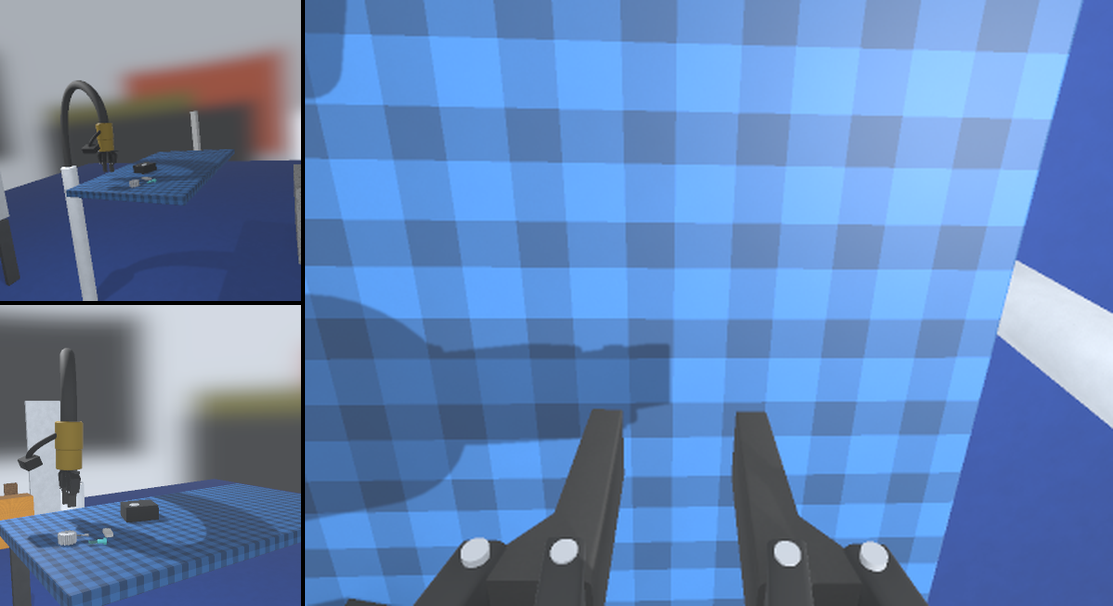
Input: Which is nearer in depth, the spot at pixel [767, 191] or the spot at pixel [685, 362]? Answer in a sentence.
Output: The spot at pixel [767, 191] sits closer.
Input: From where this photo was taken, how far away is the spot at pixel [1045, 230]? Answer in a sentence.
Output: I'd estimate 44.1 inches.
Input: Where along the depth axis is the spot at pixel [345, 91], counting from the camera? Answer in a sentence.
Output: The camera is 5.0 inches from the spot at pixel [345, 91].
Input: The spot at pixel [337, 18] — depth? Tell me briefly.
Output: Roughly 4.7 inches from the viewpoint.
